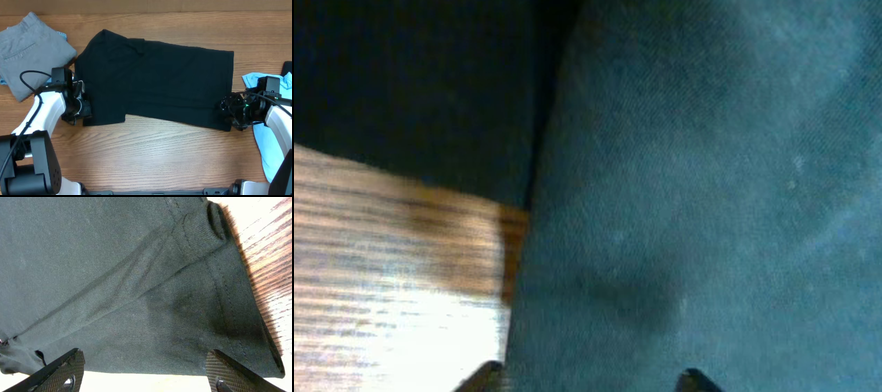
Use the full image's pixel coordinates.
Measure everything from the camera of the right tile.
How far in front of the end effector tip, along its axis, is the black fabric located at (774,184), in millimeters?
33 millimeters
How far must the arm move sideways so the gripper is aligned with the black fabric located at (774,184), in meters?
right 0.045 meters
